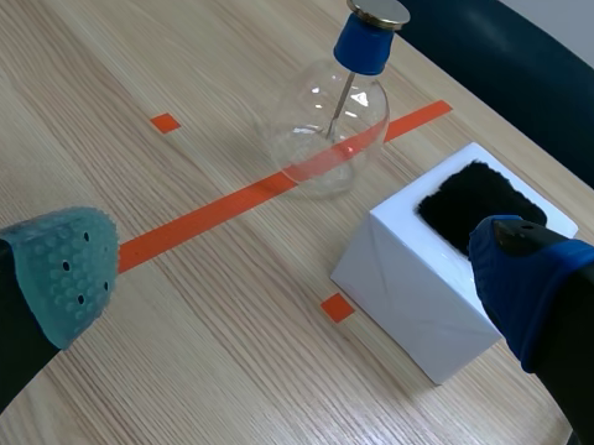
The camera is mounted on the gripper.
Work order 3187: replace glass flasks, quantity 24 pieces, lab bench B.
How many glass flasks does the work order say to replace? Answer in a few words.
24 pieces
Nearer to camera: the surface at column 501, row 433, or the surface at column 104, row 225?
The surface at column 104, row 225.
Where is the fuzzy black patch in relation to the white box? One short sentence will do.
The fuzzy black patch is on top of the white box.
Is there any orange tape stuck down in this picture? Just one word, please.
Yes
Looking from the camera, how much further away is the surface at column 383, row 420 than the surface at column 95, row 239, in cm?
~20.1 centimeters.
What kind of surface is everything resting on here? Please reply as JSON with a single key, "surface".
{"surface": "light wood-grain tabletop"}
